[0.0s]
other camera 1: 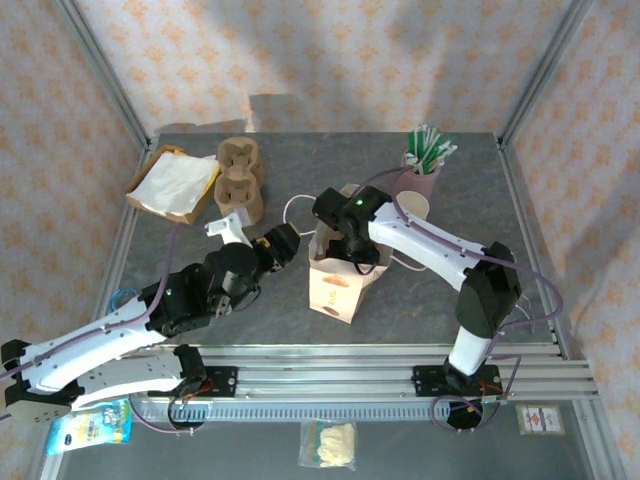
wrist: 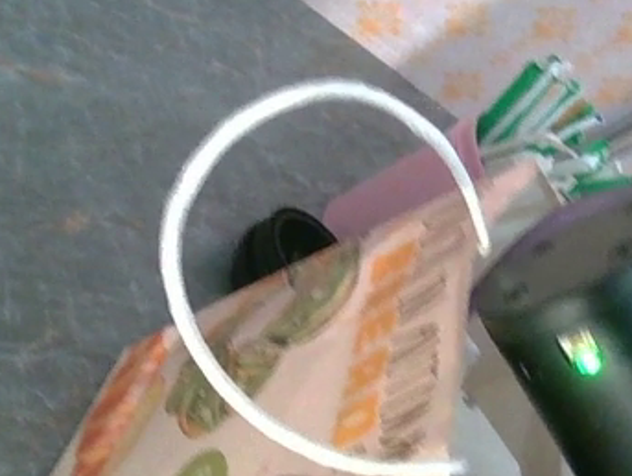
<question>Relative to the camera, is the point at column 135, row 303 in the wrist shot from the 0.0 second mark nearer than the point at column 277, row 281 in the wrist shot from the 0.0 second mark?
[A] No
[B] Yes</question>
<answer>A</answer>
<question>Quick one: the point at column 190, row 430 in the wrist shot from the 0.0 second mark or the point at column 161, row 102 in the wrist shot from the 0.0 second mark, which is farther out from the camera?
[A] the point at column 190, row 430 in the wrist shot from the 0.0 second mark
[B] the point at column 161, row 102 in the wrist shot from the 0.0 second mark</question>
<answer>B</answer>
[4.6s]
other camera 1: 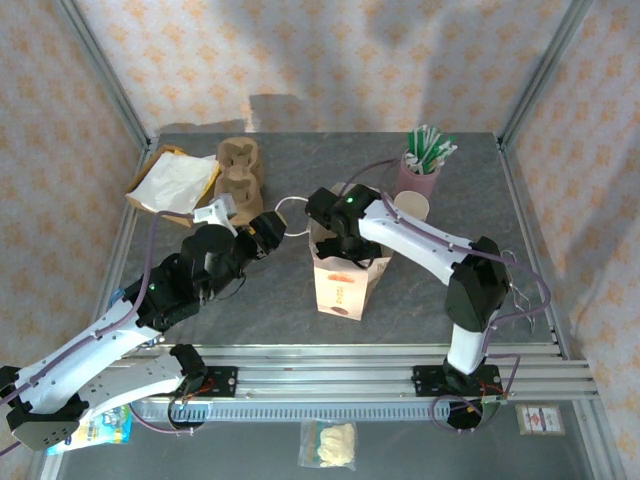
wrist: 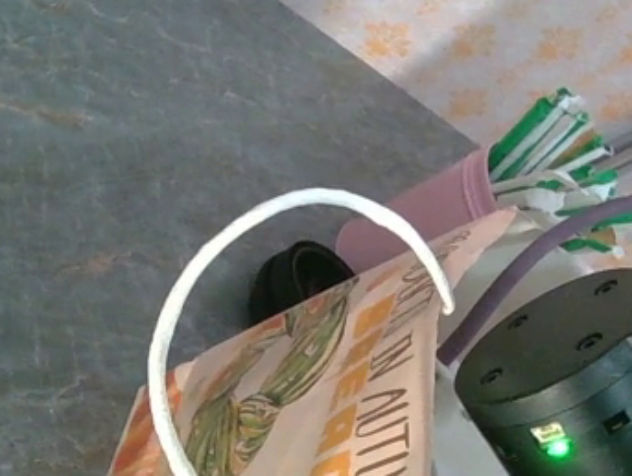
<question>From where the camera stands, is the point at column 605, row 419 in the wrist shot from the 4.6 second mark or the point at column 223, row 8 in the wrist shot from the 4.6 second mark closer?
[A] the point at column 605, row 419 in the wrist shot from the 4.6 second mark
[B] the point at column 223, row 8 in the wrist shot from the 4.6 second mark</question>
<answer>A</answer>
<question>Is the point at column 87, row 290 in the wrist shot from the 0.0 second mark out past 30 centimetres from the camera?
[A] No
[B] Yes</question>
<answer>B</answer>
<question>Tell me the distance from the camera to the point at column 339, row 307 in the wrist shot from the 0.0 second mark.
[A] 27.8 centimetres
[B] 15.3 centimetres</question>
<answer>A</answer>
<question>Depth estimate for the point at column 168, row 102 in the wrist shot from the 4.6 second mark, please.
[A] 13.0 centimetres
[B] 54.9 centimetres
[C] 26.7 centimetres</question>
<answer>B</answer>
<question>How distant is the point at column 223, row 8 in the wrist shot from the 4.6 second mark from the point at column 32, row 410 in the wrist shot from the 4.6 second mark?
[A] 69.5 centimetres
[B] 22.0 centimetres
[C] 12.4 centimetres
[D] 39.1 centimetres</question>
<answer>D</answer>
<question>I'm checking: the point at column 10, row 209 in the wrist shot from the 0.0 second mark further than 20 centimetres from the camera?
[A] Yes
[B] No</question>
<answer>A</answer>
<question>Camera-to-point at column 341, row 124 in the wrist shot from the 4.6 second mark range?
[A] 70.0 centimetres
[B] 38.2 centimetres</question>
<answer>A</answer>
